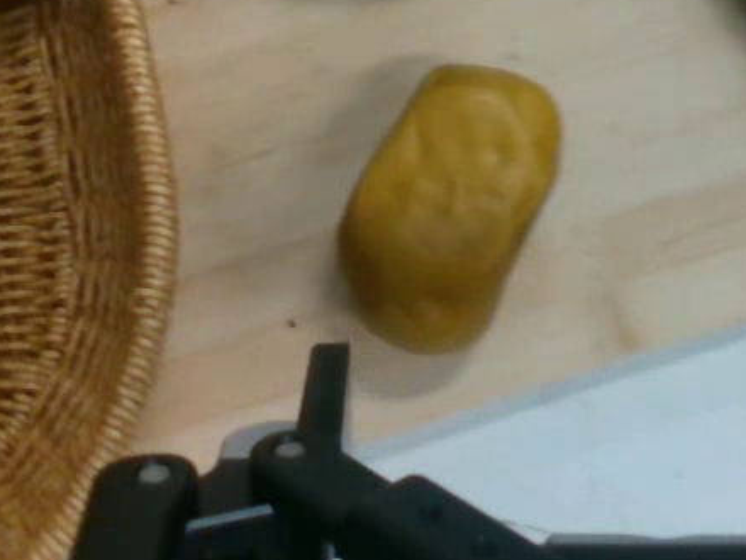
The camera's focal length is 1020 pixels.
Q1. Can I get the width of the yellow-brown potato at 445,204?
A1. About 0.051 metres.

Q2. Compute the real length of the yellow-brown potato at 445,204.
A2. I'd put the yellow-brown potato at 445,204 at 0.088 metres.

